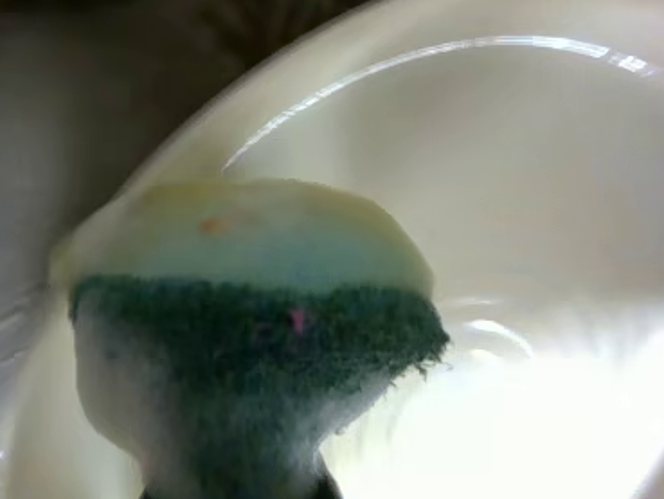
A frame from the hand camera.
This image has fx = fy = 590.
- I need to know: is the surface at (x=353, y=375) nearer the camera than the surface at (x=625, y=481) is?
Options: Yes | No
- Yes
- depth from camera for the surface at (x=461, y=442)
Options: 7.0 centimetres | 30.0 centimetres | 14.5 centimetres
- 14.5 centimetres
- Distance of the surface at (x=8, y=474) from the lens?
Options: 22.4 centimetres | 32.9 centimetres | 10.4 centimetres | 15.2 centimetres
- 10.4 centimetres
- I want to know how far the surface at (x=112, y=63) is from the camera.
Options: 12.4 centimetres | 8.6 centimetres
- 8.6 centimetres
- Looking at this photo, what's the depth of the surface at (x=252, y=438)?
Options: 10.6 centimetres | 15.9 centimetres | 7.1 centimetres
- 7.1 centimetres
